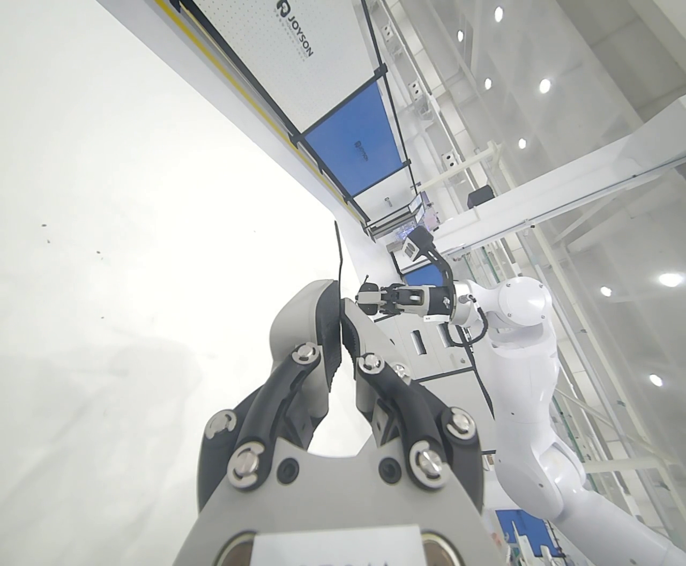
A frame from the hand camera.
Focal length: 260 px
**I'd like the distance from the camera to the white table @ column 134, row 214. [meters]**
0.209 meters

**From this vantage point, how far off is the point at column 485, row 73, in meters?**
3.524 meters

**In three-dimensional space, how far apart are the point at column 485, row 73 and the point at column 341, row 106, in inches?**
115.3 inches

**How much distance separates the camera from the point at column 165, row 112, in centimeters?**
28.3 centimeters

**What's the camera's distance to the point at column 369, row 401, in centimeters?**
9.1 centimeters

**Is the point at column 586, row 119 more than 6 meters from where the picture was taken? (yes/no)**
no

